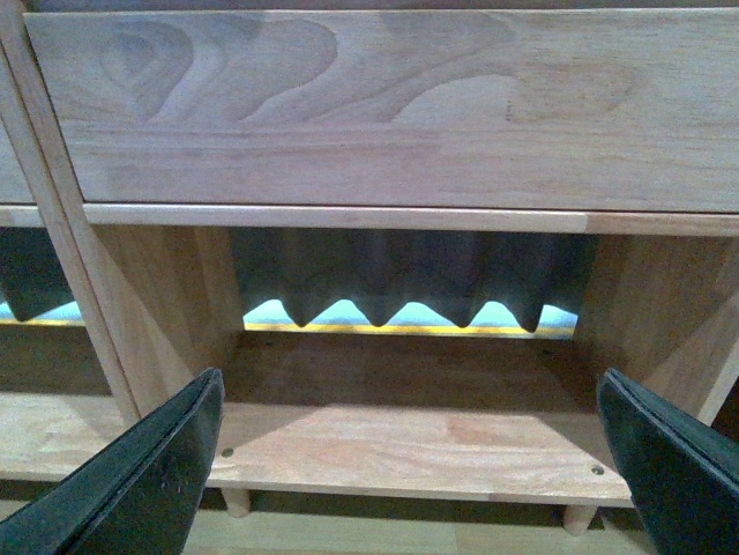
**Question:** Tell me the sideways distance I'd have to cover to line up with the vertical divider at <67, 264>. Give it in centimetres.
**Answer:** Best guess: 27.7 cm to the left.

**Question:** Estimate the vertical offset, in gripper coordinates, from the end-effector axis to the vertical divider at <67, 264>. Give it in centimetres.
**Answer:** Move 11.8 cm down.

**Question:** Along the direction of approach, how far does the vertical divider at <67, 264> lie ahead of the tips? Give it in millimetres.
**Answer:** 281 mm forward.

